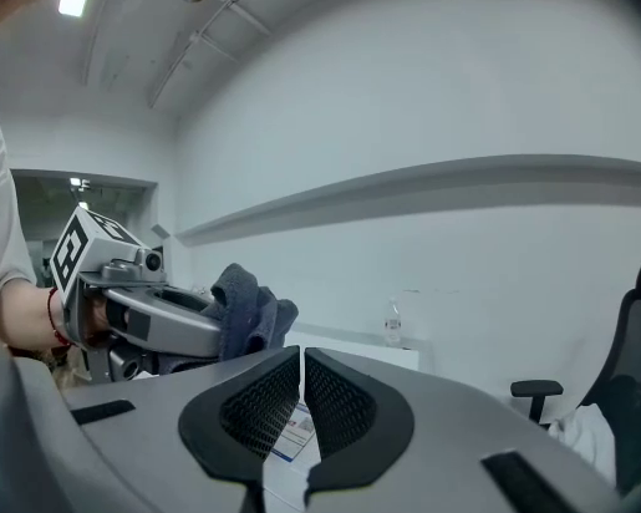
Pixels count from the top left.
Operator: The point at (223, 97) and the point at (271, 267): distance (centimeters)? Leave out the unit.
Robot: 160.0
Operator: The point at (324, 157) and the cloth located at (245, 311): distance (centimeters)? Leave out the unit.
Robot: 88.4
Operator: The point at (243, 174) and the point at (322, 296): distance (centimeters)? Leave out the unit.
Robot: 92.7
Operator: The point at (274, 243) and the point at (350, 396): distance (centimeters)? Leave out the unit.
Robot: 117.4
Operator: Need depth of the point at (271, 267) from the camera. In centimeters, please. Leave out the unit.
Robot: 121.3
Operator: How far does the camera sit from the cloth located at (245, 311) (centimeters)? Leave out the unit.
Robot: 10.2
